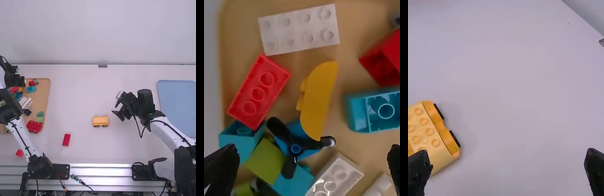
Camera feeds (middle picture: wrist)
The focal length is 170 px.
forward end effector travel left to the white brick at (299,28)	3.3 inches.
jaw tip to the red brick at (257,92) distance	3.5 inches.
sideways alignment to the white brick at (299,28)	Left 0.4 inches.
